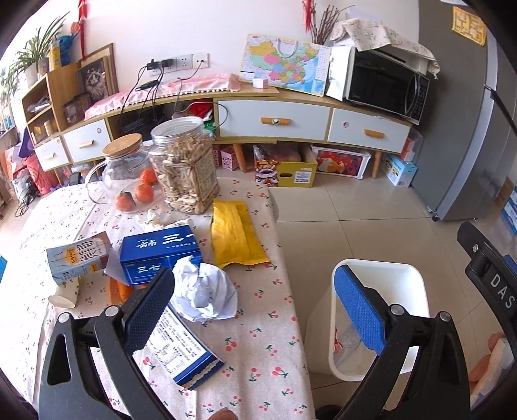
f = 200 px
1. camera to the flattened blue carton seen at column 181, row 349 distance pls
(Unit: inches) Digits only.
6.8
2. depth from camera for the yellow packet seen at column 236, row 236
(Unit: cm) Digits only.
29.0
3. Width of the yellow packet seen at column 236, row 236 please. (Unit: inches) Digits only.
2.7
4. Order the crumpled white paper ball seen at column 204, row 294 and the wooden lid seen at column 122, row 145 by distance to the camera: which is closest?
crumpled white paper ball
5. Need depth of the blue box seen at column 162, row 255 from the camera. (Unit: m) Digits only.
0.221
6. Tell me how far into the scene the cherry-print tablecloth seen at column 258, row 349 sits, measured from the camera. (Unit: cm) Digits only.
19.7
